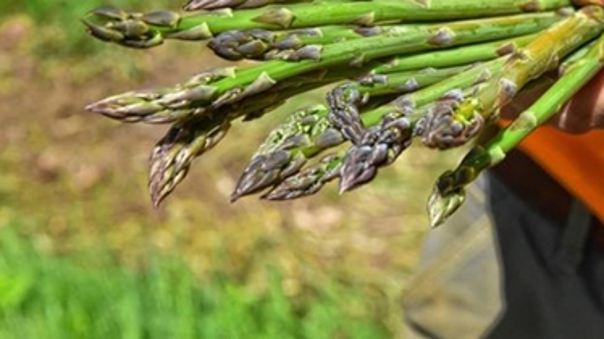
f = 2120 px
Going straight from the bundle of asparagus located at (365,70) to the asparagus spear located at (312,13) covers 2.6 centimetres.
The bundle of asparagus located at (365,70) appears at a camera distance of 72.1 centimetres.
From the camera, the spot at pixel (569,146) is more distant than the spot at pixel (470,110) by 18.7 centimetres.
